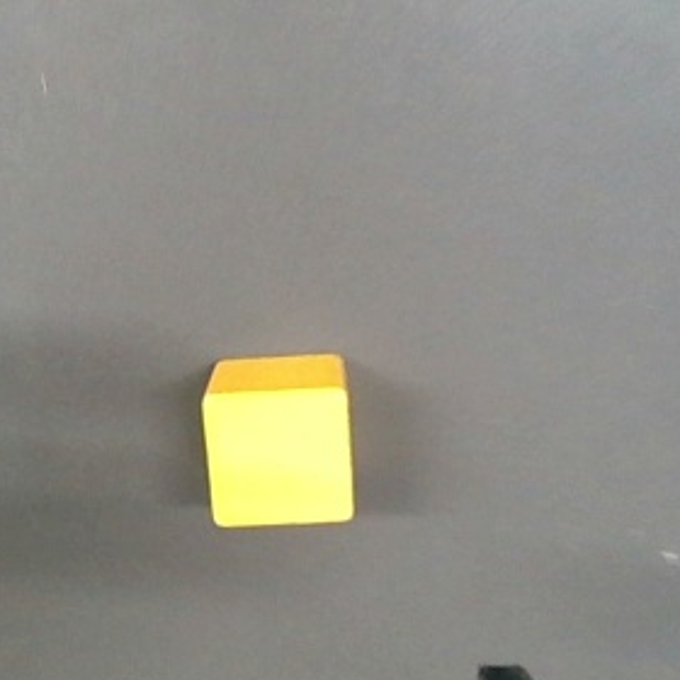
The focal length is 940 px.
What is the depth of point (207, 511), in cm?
39.0
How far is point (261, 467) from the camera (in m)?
0.326
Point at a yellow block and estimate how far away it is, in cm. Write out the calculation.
Position in the image: (273, 411)
Edge pixels: (206, 444), (347, 437)
Span in the image = √((347 − 206)² + (444 − 437)²) = 141 px
True span ≈ 4.8 cm
Distance from the camera = focal length × true span ÷ span in the image = 940 × 4.8 ÷ 141 = 32.0 cm
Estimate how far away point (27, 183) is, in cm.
36.1
